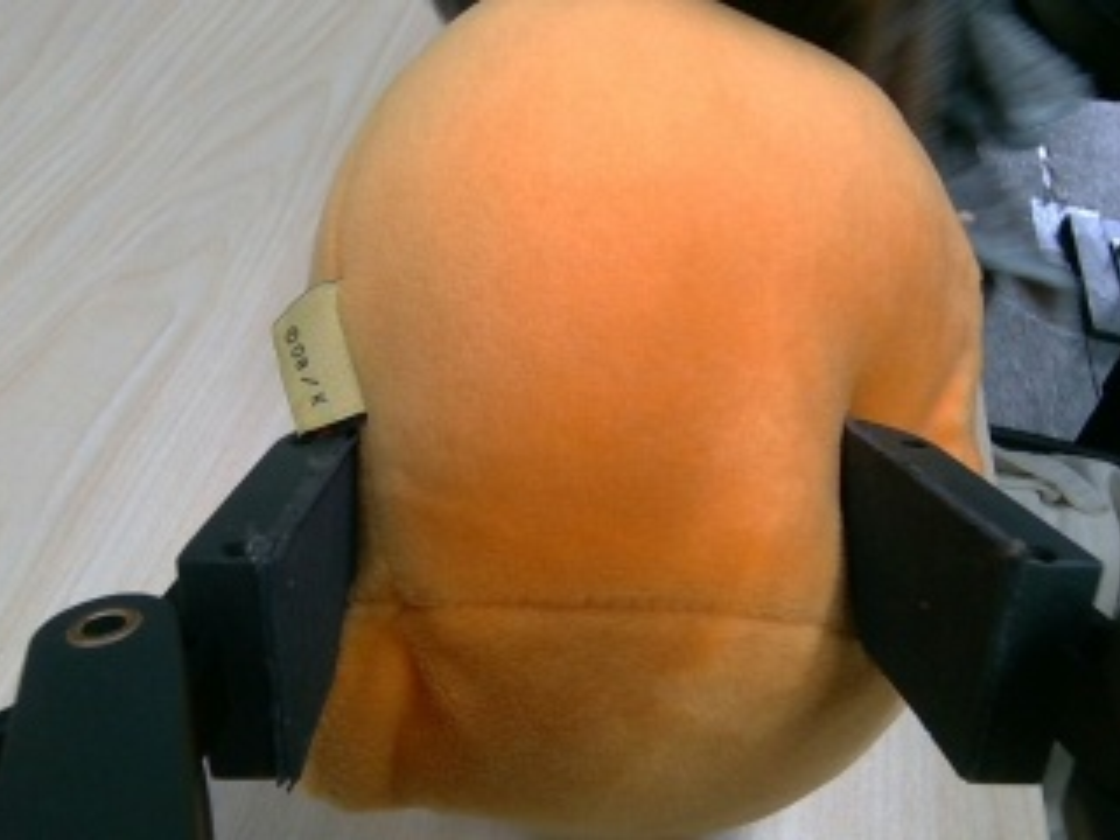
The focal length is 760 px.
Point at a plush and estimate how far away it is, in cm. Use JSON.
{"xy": [645, 253], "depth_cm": 7.5}
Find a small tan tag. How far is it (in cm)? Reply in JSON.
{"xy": [320, 376], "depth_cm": 8.8}
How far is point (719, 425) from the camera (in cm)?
7.5
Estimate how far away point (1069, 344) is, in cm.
112.9
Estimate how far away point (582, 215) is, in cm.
7.6
